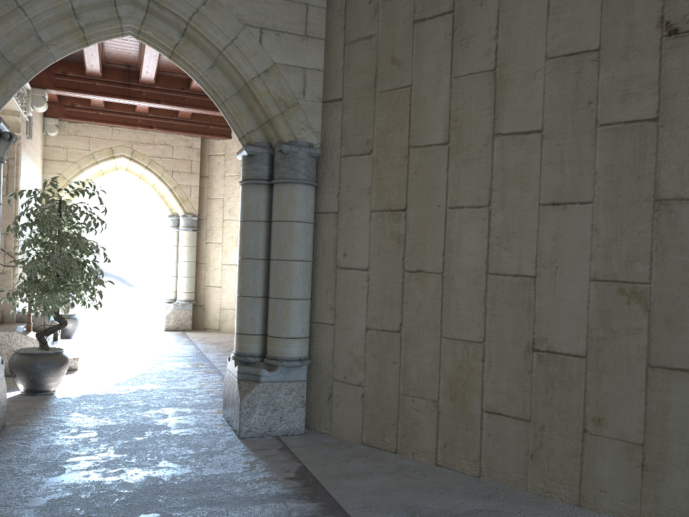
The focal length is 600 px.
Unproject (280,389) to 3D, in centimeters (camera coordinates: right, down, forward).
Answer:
(-38, 62, 356)

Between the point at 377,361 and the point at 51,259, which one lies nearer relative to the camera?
the point at 377,361

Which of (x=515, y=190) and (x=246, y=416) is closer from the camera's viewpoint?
(x=515, y=190)

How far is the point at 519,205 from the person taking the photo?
2.86 m

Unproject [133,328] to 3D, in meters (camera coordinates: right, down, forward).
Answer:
(-3.20, 0.65, 9.04)

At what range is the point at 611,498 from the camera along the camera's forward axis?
2572 millimetres

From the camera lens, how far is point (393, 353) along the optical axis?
10.9 ft

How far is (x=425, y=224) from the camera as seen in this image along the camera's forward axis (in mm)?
3200

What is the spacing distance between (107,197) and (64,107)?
2311mm

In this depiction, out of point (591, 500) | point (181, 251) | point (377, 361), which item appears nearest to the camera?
point (591, 500)

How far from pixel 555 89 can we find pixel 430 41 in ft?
2.58

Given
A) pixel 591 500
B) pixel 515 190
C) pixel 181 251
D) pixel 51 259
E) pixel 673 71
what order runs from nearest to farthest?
pixel 673 71, pixel 591 500, pixel 515 190, pixel 51 259, pixel 181 251

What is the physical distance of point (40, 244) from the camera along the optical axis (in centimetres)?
431

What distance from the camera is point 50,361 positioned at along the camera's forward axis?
4328mm

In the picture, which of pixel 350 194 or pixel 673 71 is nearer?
pixel 673 71

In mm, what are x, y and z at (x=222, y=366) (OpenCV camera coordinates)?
(-1224, 804, 5975)

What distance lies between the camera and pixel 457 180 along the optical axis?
3078 millimetres

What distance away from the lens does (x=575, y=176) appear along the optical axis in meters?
2.68

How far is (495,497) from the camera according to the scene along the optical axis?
2723 millimetres

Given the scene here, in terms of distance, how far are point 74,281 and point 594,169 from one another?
4005 mm

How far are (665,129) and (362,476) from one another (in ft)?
6.76

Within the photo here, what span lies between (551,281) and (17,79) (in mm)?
2953

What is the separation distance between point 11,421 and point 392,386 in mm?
2336
